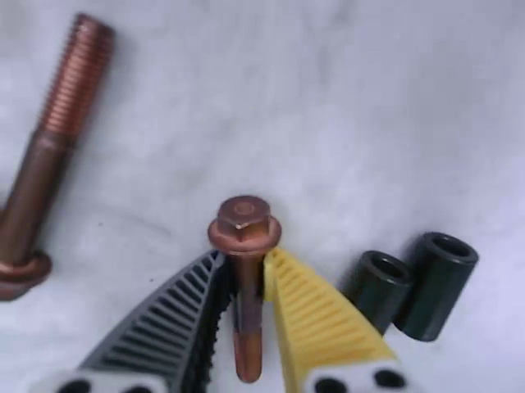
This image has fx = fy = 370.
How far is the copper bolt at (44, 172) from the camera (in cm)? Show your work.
Real size ≈ 7.5 cm
Opposite edges: (9, 299), (89, 16)
Apparent size = √((89 - 9)² + (299 - 16)²) = 294 px
Depth = focal length × real size / apparent size = 370 × 7.5 / 294 = 9.4 cm
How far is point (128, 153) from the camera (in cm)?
10.2
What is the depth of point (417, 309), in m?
0.12
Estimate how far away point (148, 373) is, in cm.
7.9
